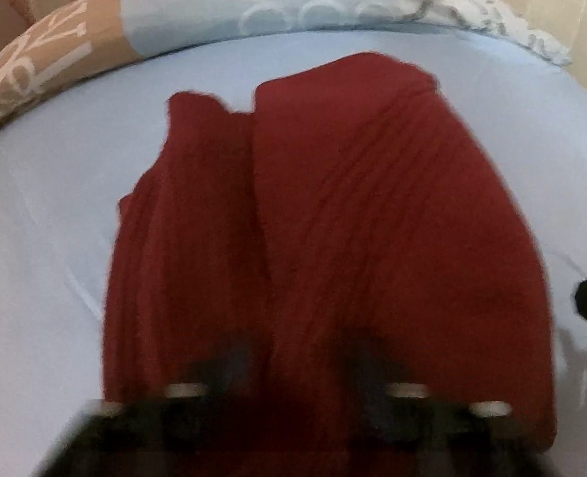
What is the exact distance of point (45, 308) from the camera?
0.536ft

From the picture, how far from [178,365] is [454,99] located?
38.6cm

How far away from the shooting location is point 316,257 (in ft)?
0.40

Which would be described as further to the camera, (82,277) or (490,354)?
(82,277)

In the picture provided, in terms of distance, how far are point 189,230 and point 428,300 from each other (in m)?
0.11

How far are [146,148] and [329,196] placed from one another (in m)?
0.22

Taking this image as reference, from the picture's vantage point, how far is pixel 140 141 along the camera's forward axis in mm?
262

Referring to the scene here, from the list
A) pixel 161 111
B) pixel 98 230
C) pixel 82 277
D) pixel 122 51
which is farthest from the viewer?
pixel 122 51

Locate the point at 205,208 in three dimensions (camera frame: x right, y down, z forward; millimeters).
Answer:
(-43, -15, 139)

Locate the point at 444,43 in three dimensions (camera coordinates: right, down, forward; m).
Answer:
(0.291, -0.389, 0.419)

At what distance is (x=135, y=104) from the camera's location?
12.31 inches

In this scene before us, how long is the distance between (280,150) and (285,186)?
0.02 metres

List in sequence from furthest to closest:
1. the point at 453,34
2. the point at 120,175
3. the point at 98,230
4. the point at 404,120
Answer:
the point at 453,34, the point at 120,175, the point at 98,230, the point at 404,120

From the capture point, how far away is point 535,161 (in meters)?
0.24

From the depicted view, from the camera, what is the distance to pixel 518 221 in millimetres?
116

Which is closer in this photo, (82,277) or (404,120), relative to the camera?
(404,120)

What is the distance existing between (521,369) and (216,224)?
15.4cm

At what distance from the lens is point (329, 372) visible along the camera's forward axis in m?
0.10

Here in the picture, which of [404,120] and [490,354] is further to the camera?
[404,120]

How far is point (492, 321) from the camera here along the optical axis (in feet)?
0.32

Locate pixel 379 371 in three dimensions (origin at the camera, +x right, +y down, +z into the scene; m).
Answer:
(0.029, 0.045, 0.089)

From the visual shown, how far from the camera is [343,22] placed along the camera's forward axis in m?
0.42

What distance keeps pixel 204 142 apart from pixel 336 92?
84 mm
